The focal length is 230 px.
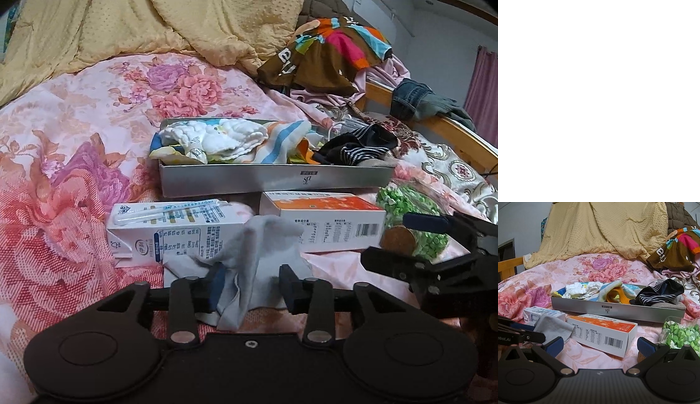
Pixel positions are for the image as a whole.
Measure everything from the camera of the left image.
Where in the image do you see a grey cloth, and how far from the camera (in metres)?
(261, 248), 0.157 metres

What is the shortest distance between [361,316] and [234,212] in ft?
0.482

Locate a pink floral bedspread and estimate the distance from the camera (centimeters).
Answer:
[77,131], 26.7 centimeters

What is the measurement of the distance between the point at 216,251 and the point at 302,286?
0.099 metres

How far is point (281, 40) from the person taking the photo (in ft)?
2.189

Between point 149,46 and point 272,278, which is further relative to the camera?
point 149,46

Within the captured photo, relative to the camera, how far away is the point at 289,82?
659 millimetres

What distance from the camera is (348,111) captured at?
624 millimetres

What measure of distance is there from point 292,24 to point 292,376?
978 millimetres

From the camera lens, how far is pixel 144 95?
1.572ft

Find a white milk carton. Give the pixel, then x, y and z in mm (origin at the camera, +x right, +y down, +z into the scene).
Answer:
(175, 230), at (-58, 12, 169)

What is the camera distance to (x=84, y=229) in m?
0.124

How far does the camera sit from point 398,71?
68.5cm

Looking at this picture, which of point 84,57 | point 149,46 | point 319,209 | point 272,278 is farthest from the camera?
point 149,46

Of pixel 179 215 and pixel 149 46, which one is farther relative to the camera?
pixel 149 46

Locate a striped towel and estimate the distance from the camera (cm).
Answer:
(280,140), 27.3 cm

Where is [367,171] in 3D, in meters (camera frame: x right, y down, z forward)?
(0.164, -0.060, 0.299)

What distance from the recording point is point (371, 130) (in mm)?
308

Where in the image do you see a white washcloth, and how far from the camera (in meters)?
(217, 136), 0.264 meters

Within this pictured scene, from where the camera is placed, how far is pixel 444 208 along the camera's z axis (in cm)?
26.8

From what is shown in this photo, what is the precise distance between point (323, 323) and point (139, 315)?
0.063 meters

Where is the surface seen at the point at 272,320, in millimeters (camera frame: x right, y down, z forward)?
(13, 70, 141)
